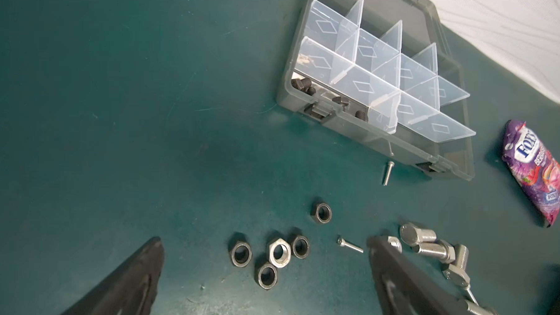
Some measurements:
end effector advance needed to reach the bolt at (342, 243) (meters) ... 0.105
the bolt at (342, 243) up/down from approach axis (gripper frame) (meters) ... down by 0.131
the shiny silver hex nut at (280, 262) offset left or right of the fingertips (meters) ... right by 0.017
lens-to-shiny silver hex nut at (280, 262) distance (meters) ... 0.214
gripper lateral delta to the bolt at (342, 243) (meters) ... right by 0.093
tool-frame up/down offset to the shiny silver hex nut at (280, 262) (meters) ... down by 0.118
